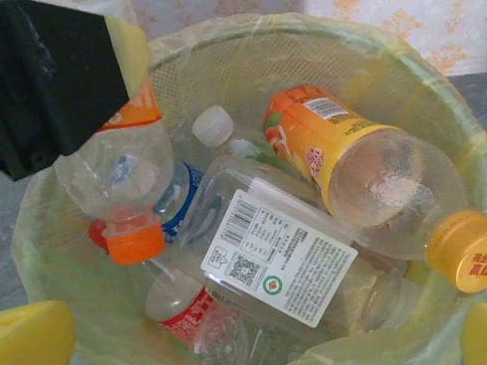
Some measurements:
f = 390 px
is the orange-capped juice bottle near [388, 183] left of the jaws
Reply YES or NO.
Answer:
NO
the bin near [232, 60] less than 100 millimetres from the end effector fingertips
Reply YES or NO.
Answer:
NO
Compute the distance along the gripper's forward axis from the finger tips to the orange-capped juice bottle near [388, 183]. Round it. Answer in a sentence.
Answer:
For the fingertips to be even with the orange-capped juice bottle near [388, 183], the arm must advance 10 centimetres.
